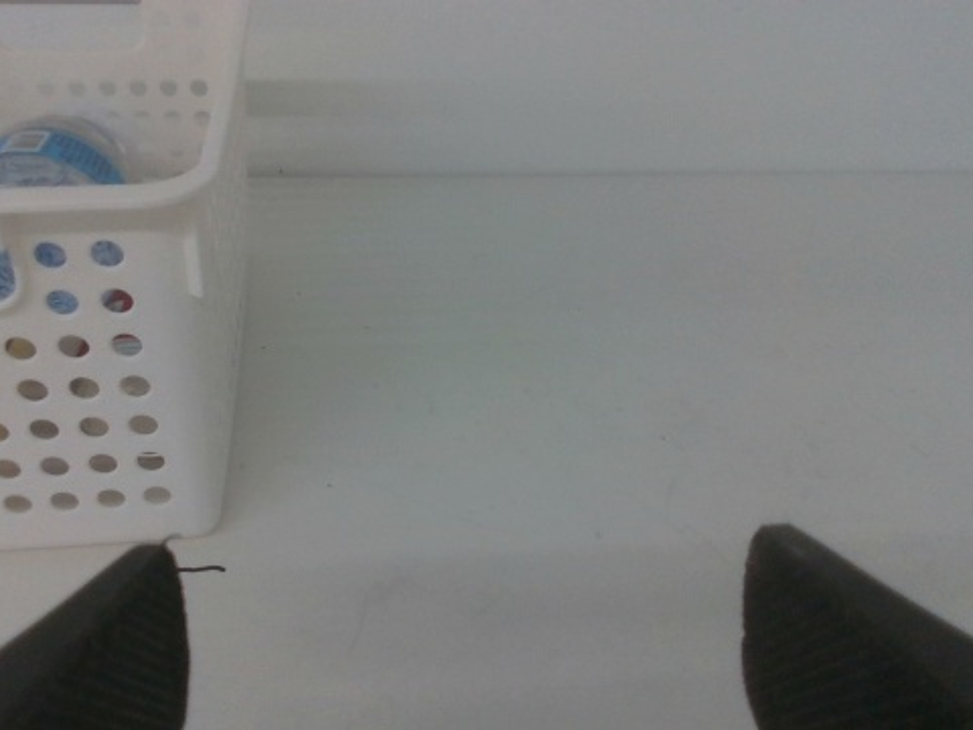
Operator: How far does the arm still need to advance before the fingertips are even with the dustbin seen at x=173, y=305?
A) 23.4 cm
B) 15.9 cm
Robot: B
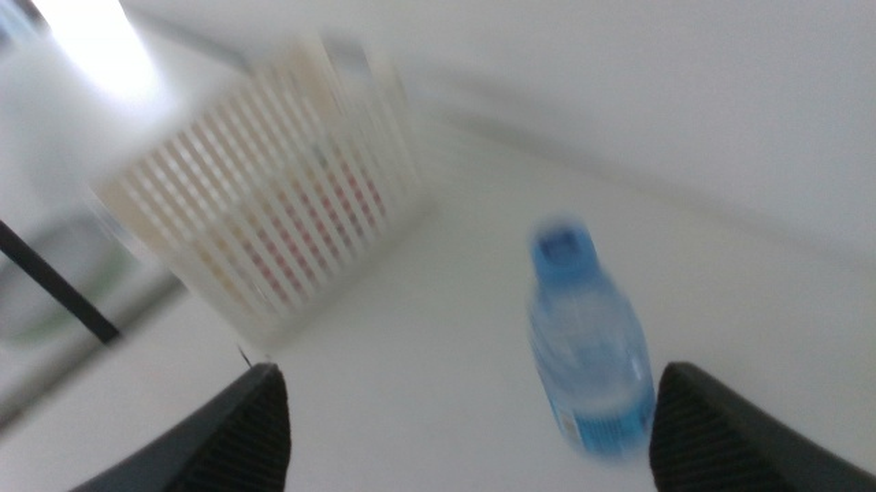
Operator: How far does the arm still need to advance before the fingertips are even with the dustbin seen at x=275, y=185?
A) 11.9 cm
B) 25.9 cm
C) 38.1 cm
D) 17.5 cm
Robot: C
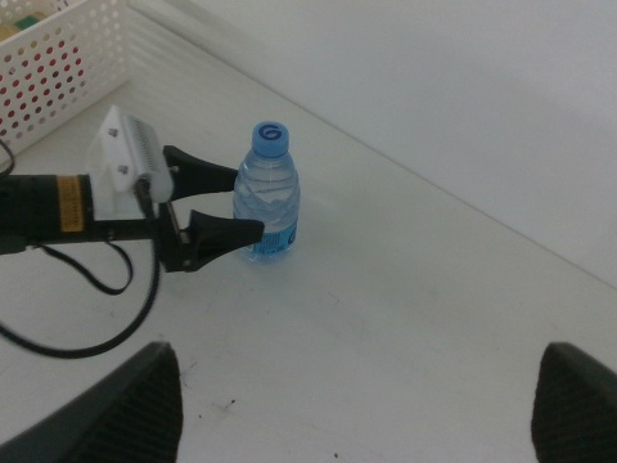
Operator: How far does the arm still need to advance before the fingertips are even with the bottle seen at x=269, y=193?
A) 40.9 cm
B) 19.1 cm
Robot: A
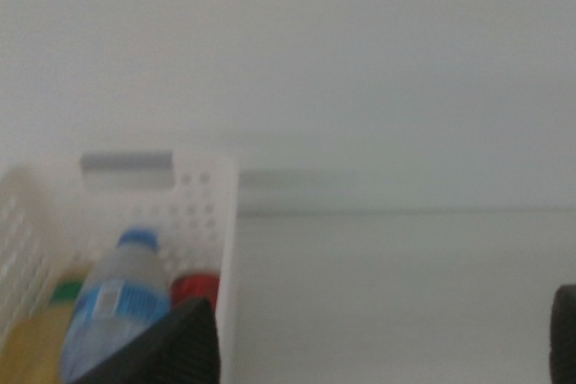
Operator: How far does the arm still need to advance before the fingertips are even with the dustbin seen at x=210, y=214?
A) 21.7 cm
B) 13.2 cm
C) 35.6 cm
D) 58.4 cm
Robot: C
